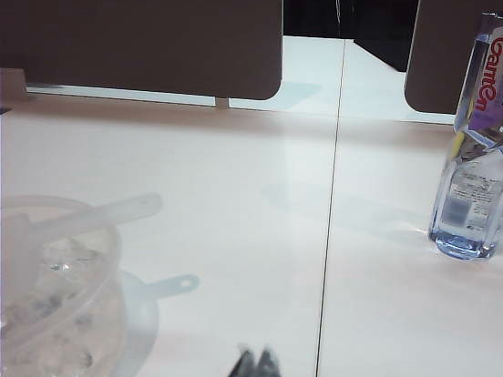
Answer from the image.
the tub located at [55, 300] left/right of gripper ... left
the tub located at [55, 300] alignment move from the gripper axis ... 15.7 centimeters left; 12.4 centimeters down
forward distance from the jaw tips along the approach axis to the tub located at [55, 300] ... 13.8 centimeters
